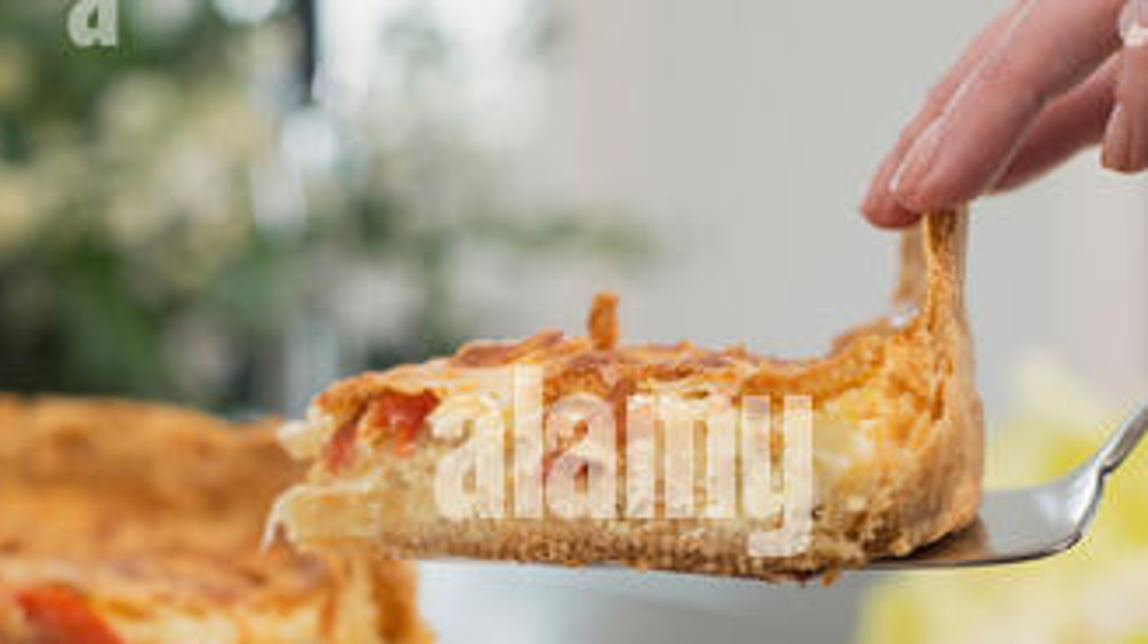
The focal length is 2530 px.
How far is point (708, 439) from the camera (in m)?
0.443
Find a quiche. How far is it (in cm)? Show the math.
Pixel: (659, 446)
Opposite edges: (281, 502), (981, 418)
Span in the image = sqrt((981 - 281)^2 + (502 - 418)^2) = 705 px
Real span ≈ 12.6 cm
Distance from the camera = focal length * real span / span in the image = 2530 * 12.6 / 705 = 45.2 cm
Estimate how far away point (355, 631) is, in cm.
51.9
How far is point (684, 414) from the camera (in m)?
0.444
